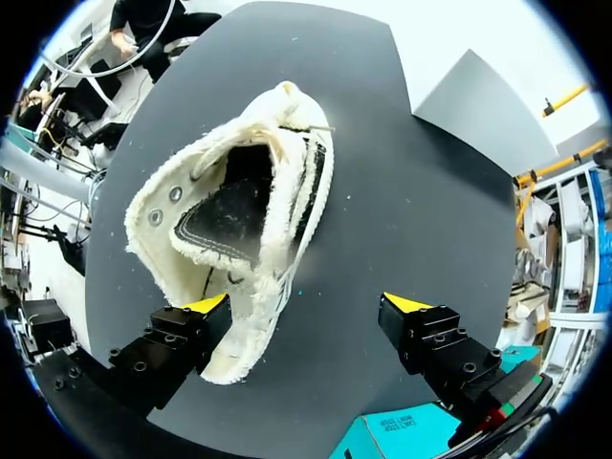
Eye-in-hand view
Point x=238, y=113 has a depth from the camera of 7.7 inches.
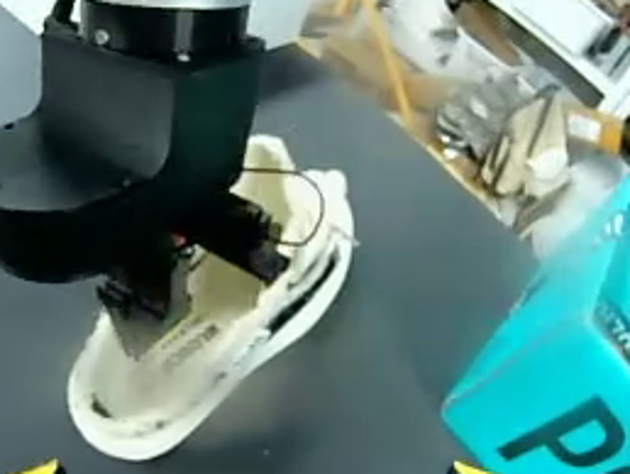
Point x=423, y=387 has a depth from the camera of 15.2 inches.
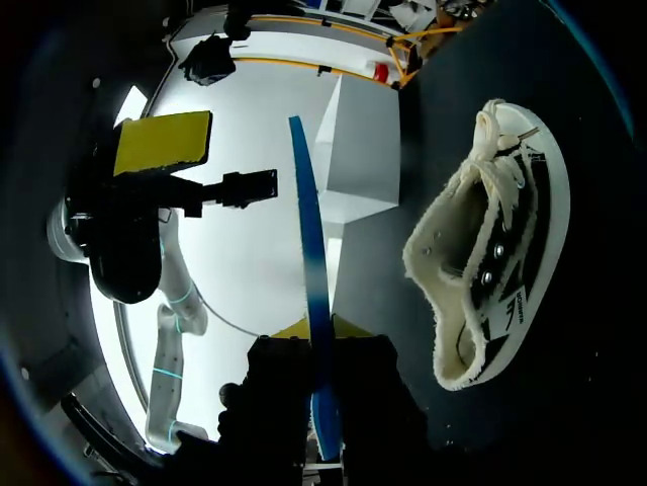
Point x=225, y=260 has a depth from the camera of 59.8 inches.
